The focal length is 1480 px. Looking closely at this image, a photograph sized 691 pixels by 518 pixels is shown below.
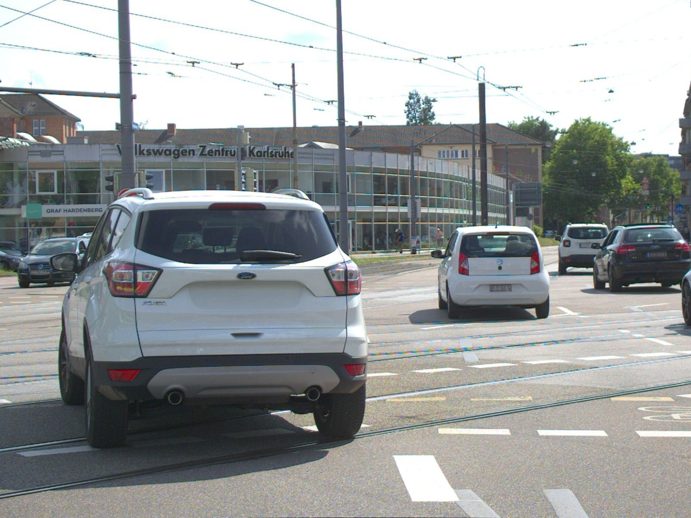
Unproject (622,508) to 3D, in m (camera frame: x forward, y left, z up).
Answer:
(7.80, -1.47, -1.31)

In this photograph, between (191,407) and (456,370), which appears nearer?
(191,407)

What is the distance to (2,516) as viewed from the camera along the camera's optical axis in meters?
7.59

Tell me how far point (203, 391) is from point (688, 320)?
1461 centimetres

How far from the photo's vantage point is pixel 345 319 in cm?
891

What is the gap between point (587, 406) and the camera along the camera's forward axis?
1176 centimetres

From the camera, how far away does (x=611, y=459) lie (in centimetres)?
925

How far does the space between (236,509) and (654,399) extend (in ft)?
18.2

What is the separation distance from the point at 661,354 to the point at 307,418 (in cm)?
785

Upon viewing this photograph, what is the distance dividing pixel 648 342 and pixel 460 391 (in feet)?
17.4

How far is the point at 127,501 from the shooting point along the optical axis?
26.1ft

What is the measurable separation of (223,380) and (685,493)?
2.71 m

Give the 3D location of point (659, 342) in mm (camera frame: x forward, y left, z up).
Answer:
(17736, -3767, -1002)

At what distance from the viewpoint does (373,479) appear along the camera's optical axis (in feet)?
28.2

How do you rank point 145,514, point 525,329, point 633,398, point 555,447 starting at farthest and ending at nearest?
1. point 525,329
2. point 633,398
3. point 555,447
4. point 145,514

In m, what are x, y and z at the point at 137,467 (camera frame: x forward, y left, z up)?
(9.01, 1.26, -1.26)

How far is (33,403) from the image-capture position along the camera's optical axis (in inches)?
500

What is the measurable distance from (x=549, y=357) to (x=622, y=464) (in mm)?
7092

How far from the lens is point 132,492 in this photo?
8219mm

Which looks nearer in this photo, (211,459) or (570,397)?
(211,459)

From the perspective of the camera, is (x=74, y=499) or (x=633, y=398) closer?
(x=74, y=499)

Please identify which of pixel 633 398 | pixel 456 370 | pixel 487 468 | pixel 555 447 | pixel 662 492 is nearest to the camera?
pixel 662 492

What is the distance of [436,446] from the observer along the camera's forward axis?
389 inches
